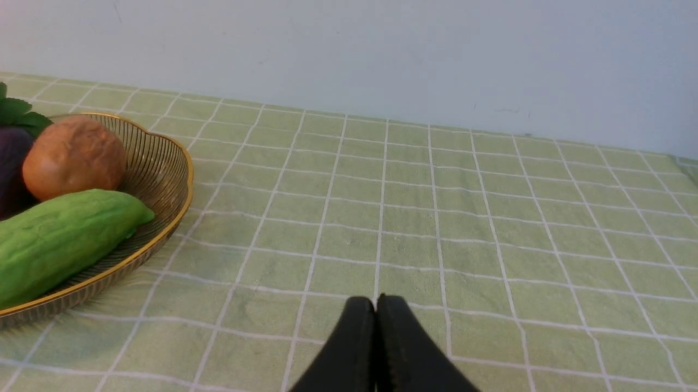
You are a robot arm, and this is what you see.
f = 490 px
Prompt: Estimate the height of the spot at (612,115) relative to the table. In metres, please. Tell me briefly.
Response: Relative to the table, the height of the spot at (612,115) is 0.042 m.

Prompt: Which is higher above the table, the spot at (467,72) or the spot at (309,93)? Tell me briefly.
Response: The one that's higher is the spot at (467,72).

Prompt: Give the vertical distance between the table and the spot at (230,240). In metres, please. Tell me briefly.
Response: The spot at (230,240) is 0.000 m above the table.

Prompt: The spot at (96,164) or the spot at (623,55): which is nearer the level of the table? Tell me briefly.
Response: The one that's lower is the spot at (96,164).

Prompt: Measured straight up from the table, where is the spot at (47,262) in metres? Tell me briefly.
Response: Measured up from the table, the spot at (47,262) is at 0.050 m.

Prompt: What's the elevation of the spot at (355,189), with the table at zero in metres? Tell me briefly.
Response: The spot at (355,189) is 0.000 m above the table.

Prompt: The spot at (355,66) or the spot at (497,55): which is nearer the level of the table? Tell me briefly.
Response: The one that's lower is the spot at (355,66).

